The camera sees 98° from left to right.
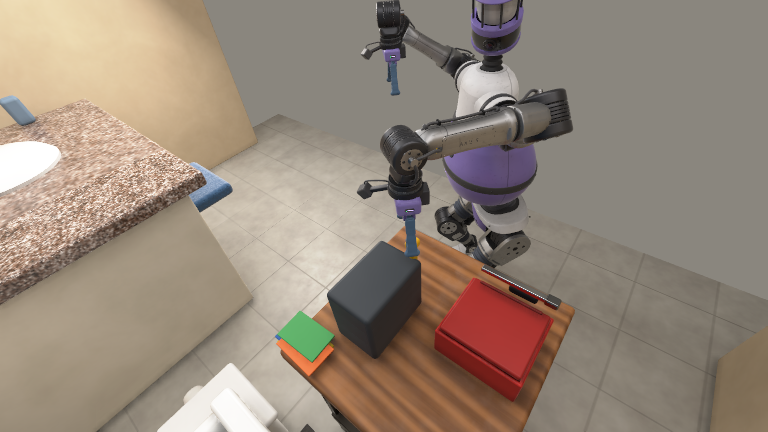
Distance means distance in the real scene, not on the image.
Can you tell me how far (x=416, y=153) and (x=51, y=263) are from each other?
1304mm

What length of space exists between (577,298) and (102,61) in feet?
10.61

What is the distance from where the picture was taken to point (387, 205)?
248.2 cm

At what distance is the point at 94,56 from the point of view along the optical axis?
2122 millimetres

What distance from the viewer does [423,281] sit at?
1.05 m

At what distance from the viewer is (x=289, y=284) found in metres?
2.04

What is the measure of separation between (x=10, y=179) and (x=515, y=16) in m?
2.04

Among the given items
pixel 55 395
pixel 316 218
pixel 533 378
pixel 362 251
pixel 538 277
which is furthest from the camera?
pixel 316 218

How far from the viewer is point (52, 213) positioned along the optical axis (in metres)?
1.26

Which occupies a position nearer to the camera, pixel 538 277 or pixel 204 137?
pixel 538 277

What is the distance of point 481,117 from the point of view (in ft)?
1.99

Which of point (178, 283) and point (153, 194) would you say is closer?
point (153, 194)

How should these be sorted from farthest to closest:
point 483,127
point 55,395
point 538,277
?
point 538,277, point 55,395, point 483,127

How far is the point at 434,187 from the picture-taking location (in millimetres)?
2587

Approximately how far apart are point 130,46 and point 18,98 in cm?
68.9

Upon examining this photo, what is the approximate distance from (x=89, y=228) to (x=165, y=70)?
5.842 feet

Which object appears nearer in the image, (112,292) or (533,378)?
(533,378)

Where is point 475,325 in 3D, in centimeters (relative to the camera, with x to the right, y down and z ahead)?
(22.1, 26.4, 80.8)

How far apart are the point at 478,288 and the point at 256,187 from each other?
233.8 centimetres

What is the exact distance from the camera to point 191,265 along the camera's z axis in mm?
1573

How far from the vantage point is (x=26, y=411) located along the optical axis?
1.27 meters

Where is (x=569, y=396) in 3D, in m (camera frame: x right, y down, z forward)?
(0.821, 0.798, 1.479)

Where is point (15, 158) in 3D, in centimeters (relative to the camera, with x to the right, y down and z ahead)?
(-160.0, -25.0, 145.2)
